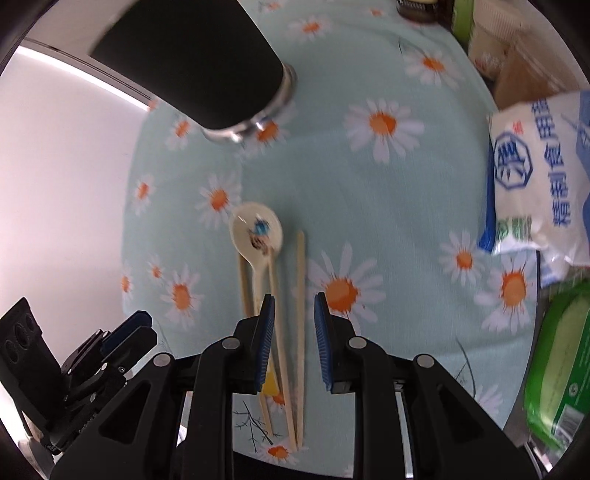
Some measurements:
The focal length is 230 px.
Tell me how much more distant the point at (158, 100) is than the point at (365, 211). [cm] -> 13.3 cm.
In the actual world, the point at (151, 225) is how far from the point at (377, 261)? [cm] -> 24.8 cm.
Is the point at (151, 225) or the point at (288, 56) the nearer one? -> The point at (288, 56).
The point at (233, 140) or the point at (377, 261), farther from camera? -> The point at (233, 140).
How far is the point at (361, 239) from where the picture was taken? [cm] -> 14.9 cm.
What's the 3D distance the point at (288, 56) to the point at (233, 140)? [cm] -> 12.2 cm.
